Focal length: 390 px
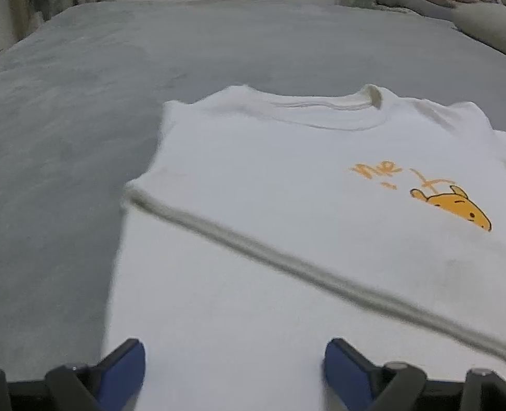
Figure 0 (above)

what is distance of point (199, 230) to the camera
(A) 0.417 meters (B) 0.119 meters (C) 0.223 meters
(C)
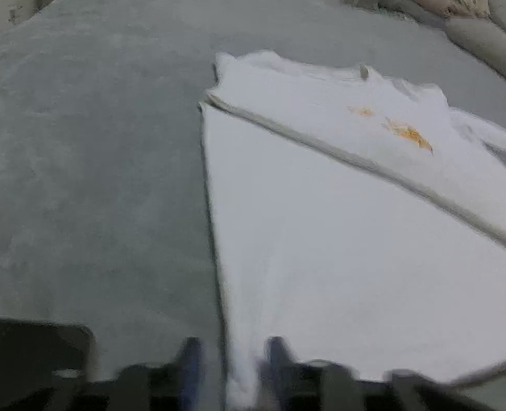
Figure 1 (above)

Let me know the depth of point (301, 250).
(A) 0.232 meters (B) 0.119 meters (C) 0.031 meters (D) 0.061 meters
(A)
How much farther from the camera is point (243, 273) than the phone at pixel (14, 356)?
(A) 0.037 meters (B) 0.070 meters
(B)
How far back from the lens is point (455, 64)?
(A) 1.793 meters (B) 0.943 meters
(B)
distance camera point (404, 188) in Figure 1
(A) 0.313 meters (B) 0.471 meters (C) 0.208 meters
(A)
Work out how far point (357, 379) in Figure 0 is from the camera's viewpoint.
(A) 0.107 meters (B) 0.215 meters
(A)
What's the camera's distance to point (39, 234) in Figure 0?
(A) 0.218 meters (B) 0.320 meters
(A)
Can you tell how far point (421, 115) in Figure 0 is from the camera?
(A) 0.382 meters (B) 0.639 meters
(A)
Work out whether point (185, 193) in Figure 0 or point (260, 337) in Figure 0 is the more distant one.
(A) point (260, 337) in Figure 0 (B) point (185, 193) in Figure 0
(B)
